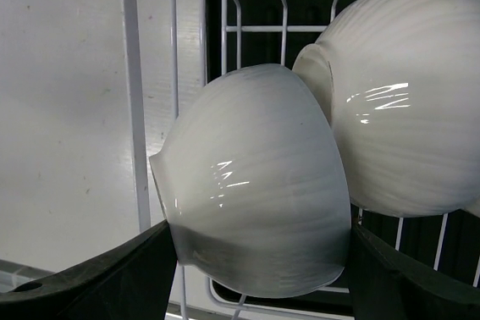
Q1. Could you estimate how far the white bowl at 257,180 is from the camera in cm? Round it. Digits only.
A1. 12

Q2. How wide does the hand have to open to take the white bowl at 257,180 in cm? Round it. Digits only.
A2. 7

